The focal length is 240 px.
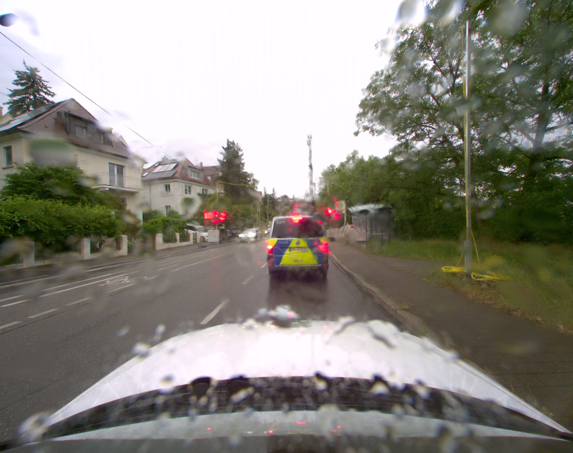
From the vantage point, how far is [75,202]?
14330 mm

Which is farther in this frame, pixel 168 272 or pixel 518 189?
pixel 518 189

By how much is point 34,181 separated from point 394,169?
20378mm

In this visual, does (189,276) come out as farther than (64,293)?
Yes

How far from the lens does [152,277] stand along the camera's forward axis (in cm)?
795

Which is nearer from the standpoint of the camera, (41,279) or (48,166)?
(41,279)

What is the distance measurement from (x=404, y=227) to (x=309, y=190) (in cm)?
3700

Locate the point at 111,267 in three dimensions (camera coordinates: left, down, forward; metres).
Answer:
(7.28, 1.70, 10.17)

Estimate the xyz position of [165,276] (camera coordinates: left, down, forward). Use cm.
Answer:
(398, 161, 800)

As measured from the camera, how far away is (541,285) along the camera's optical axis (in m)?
3.90

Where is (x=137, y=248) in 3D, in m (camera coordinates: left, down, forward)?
(11.67, 1.68, 19.15)

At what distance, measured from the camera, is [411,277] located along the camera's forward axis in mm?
6469

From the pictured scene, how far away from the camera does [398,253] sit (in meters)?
11.3

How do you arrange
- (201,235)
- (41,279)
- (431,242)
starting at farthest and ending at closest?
(201,235) → (431,242) → (41,279)

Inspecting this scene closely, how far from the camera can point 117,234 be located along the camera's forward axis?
13.7 meters

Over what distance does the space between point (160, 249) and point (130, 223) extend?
5962 millimetres

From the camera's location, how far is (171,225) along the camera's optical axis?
65.3ft

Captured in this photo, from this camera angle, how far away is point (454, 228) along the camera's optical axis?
14337 mm

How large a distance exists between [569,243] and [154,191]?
40731 mm

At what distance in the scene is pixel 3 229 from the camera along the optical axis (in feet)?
29.2

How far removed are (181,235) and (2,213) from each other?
495 inches

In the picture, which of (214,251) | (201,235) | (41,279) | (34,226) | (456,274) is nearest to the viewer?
(456,274)

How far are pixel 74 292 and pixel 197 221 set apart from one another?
24.2 meters
